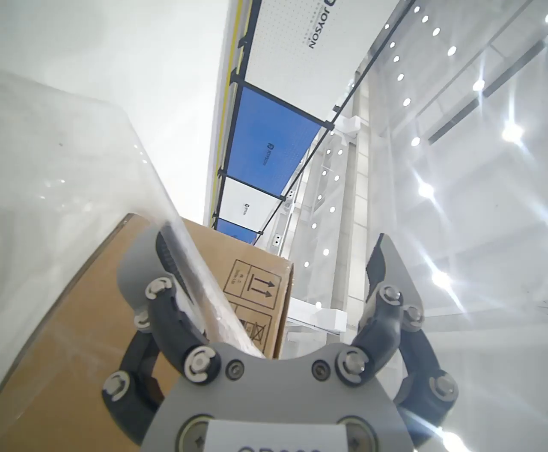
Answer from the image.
Operator: What's the length of the vector from the point at 454,185 to the point at 233,104 (cm)?
Robot: 819 cm.
Operator: What's the length of the vector from the point at 236,158 to the point at 249,206 (cm)?
Robot: 109 cm.
Operator: What's the length of the vector from the point at 441,254 to the point at 257,25 (cm)?
Robot: 803 cm.
Operator: Depth estimate for the point at 454,185, please. Answer in cm.
Robot: 697 cm.
Operator: Which is further into the scene, the point at 441,254 or the point at 233,104?
Robot: The point at 441,254.
